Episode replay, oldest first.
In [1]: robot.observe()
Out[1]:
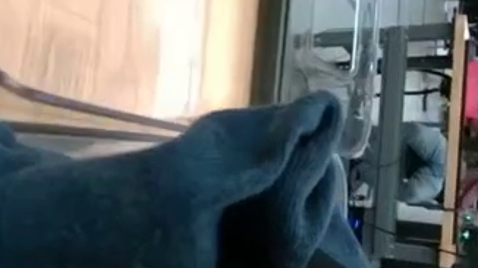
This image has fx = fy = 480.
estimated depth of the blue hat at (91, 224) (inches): 3
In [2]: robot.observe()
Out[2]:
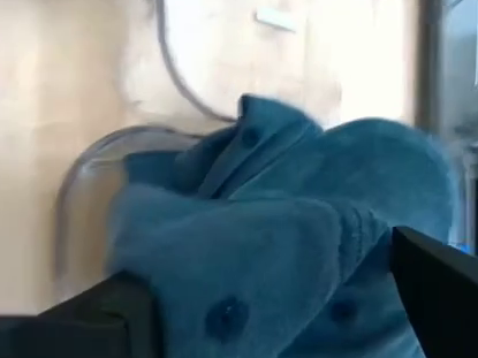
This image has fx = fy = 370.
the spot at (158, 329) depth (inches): 3
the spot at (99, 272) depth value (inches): 9
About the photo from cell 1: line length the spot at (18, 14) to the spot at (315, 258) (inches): 7
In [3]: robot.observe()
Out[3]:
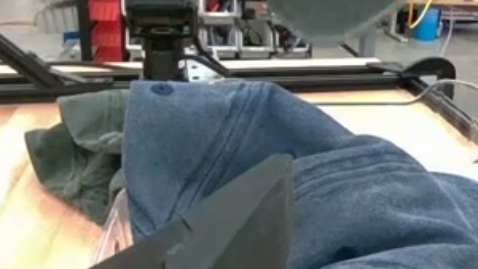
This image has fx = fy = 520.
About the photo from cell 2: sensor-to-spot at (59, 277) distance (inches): 9
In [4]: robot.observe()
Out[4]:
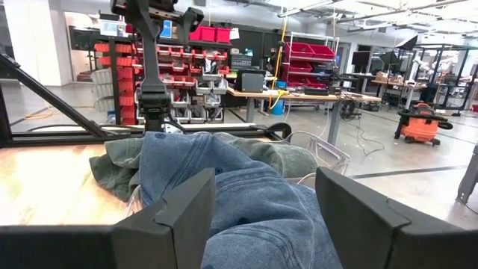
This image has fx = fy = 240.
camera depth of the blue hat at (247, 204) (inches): 9
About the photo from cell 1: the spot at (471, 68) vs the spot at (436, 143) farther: spot at (436, 143)
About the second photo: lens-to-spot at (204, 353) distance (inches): 3
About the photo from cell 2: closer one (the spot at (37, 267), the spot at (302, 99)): spot at (37, 267)
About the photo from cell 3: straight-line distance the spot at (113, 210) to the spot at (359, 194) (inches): 9
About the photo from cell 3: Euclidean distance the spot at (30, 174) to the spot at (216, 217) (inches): 20
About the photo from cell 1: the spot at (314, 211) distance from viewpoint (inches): 3
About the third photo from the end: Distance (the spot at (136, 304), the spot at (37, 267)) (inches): 7
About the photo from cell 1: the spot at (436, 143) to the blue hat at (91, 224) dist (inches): 128
